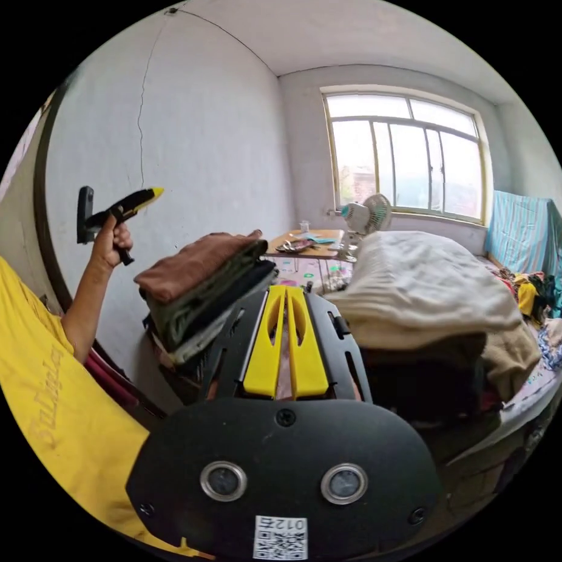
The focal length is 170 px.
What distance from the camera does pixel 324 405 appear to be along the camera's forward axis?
46mm

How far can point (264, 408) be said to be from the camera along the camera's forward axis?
45 millimetres

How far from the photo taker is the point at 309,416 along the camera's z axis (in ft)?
0.141

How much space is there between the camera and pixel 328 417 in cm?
4.2

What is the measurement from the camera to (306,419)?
0.139 ft
